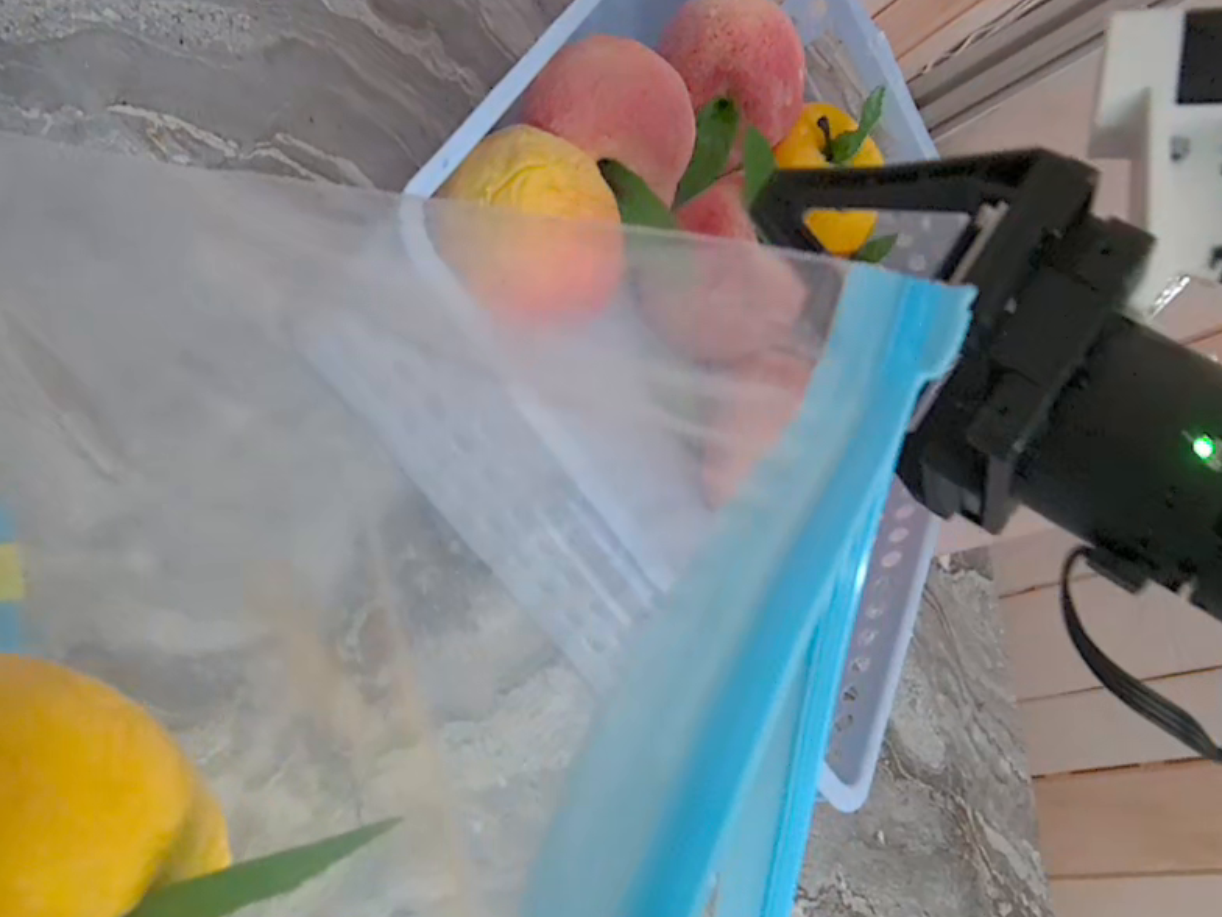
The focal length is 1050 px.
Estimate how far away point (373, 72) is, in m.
0.389
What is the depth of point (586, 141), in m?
0.372
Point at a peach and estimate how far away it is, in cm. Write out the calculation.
Position in the image: (608, 94)
Endpoints: (547, 62), (694, 144)
Span in pixels = √((694 − 547)² + (144 − 62)²) = 168 px
Physical span ≈ 6.2 cm
Distance = focal length × physical span ÷ span in pixels = 1050 × 6.2 ÷ 168 = 38.8 cm
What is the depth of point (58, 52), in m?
0.307
